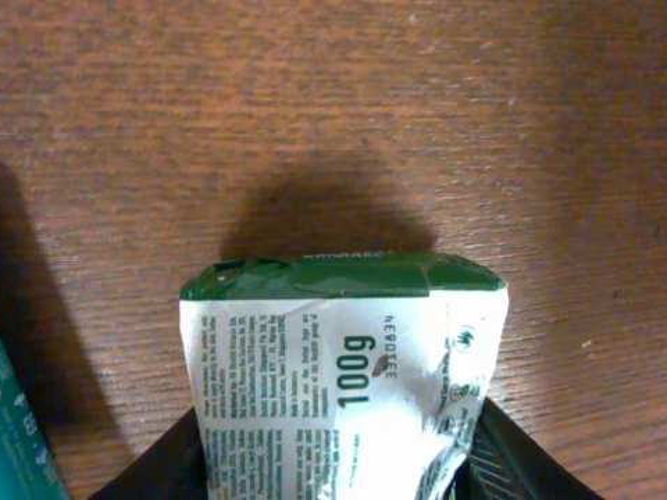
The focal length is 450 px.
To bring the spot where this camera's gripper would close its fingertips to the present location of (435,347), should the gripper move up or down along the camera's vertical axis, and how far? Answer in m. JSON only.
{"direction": "up", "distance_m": 0.019}

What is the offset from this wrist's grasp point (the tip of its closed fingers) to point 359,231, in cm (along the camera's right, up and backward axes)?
(0.3, 3.8, -0.3)

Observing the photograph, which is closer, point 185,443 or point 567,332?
point 185,443

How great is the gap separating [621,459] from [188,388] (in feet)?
0.377

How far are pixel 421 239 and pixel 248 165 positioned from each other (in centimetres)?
4.1

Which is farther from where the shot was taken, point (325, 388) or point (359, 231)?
point (359, 231)

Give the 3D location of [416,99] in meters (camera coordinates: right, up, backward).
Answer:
(0.018, 0.032, -0.096)

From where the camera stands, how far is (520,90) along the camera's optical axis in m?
0.099

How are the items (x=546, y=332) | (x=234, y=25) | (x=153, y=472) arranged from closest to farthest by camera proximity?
(x=153, y=472) → (x=234, y=25) → (x=546, y=332)

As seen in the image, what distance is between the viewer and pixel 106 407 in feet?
0.319

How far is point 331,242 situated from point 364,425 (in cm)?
4.0

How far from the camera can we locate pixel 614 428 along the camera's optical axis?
11.7 centimetres

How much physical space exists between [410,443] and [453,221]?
5.0cm

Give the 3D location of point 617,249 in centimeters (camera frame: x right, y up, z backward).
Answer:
(7.0, 0.0, -10.8)

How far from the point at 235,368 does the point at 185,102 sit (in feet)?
0.176

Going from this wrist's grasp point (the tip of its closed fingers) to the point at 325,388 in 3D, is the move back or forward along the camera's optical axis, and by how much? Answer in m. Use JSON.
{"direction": "back", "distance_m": 0.025}

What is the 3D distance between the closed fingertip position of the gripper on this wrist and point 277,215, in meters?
0.043

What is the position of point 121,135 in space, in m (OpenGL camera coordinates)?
(-0.041, 0.022, -0.090)

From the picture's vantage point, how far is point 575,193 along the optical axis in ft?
0.342

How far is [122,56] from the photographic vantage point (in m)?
0.087

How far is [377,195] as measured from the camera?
3.85 inches

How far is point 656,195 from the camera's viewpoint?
10.7 centimetres

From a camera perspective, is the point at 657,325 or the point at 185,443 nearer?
the point at 185,443

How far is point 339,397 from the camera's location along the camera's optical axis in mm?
71

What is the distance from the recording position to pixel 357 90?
0.309ft

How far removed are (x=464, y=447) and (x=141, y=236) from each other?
0.073 meters

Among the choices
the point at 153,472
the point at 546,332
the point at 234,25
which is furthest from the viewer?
the point at 546,332
